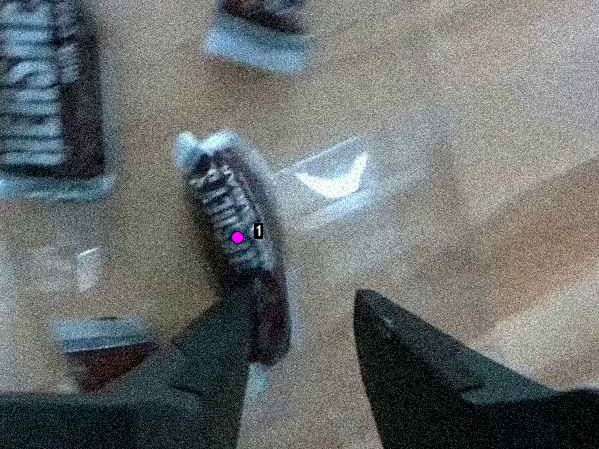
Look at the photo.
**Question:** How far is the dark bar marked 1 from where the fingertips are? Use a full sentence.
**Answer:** The dark bar marked 1 sits 2.6 centimetres from the gripper's fingertips.

